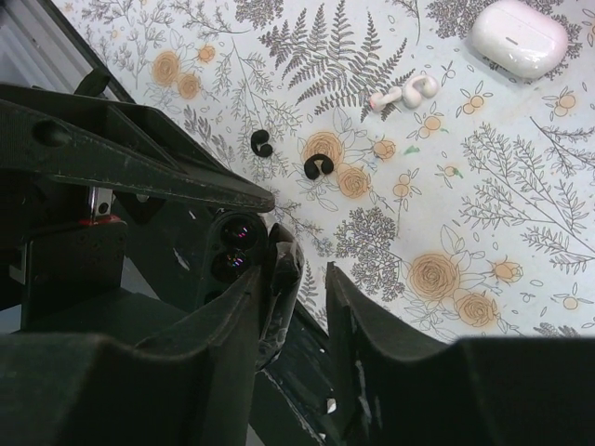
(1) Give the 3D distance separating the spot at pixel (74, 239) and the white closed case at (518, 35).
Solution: 31.1 centimeters
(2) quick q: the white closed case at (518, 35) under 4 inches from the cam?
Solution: no
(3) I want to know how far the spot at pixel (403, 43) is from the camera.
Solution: 31.2 centimeters
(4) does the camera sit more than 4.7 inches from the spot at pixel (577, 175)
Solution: yes
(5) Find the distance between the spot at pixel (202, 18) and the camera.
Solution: 39.0 centimeters
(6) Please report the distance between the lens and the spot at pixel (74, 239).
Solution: 16.6 centimeters
